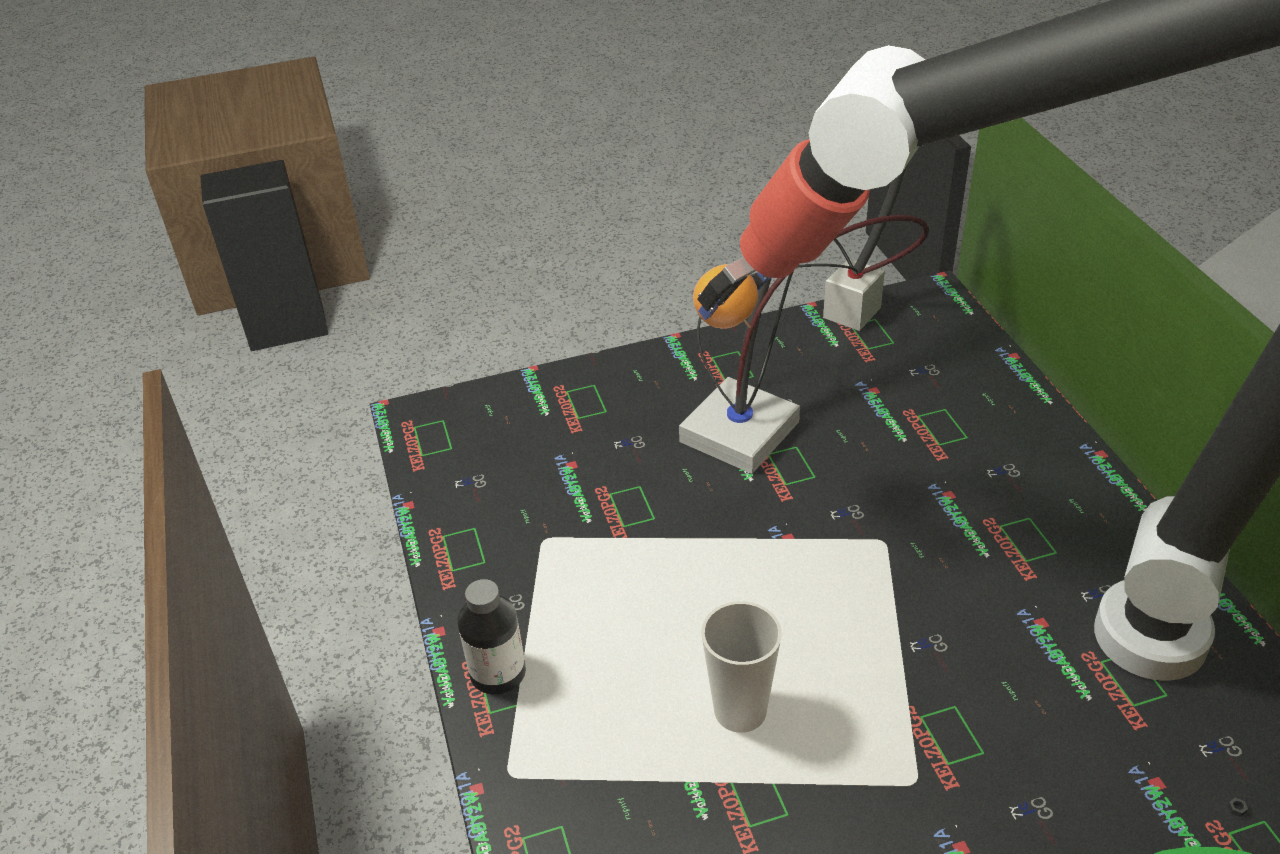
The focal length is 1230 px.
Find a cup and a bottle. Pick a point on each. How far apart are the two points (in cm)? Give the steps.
Cup: pixel (735, 680), depth ~ 105.9 cm
Bottle: pixel (491, 639), depth ~ 111.4 cm
Offset across the image ~ 21.9 cm
Depth offset = 111.4 - 105.9 = 5.5 cm
Distance = sqrt(offset across the image**2 + depth offset**2) = sqrt(21.9**2 + 5.5**2) = 22.6 cm
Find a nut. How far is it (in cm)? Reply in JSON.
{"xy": [1240, 805], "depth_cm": 104.4}
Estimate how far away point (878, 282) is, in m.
1.550
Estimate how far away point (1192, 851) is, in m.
1.001
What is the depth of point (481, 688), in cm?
116.7
